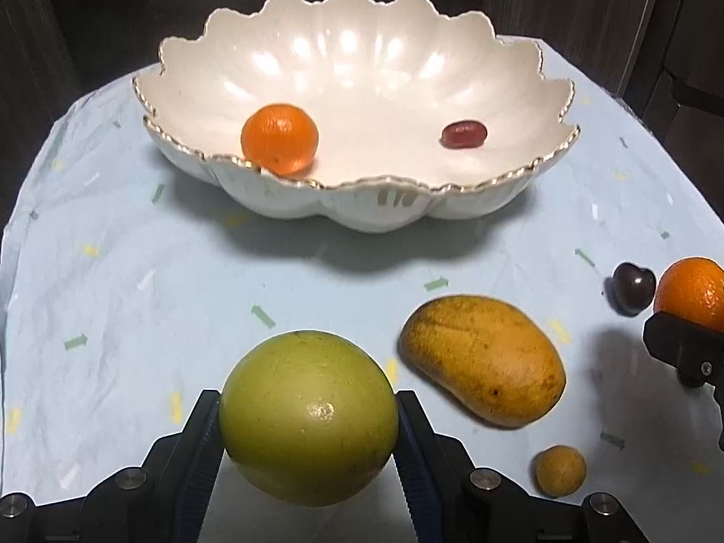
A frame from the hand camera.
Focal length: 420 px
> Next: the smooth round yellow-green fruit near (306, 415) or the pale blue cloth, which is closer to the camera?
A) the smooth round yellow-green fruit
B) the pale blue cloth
A) the smooth round yellow-green fruit
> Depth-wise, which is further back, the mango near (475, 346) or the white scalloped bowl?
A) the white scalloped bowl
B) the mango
A) the white scalloped bowl
